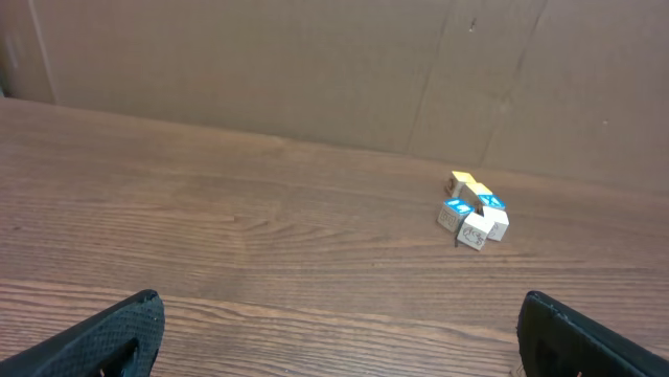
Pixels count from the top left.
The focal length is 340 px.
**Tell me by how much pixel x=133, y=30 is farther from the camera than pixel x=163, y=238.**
Around 19.6 centimetres.

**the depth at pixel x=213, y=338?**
Around 25.9 centimetres.

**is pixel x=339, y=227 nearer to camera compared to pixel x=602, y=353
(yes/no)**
No.

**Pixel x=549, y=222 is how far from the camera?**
Around 49.5 centimetres.

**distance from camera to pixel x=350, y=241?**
Around 38.7 centimetres.

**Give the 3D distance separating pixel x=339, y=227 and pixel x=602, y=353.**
Around 34.6 centimetres.

